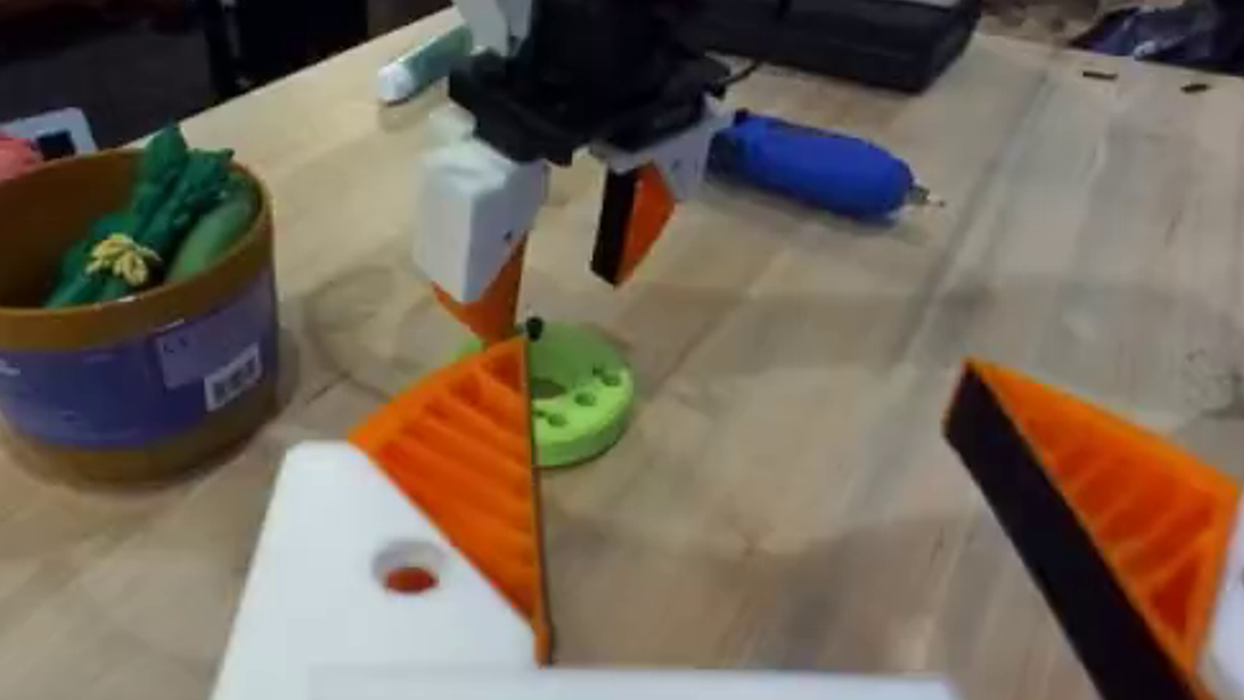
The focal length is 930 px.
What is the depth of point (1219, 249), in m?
0.56
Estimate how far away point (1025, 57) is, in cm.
82.6
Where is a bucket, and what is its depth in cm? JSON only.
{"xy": [131, 381], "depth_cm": 36.0}
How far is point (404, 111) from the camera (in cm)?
73.2
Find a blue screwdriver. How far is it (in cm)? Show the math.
Pixel: (823, 167)
Edges: (811, 206), (833, 133)
Size in pixels = √((833 - 811)² + (206 - 133)²) = 76 px
Real size ≈ 4.7 cm
Distance = focal length × real size / size in pixels = 930 × 4.7 / 76 = 57.5 cm
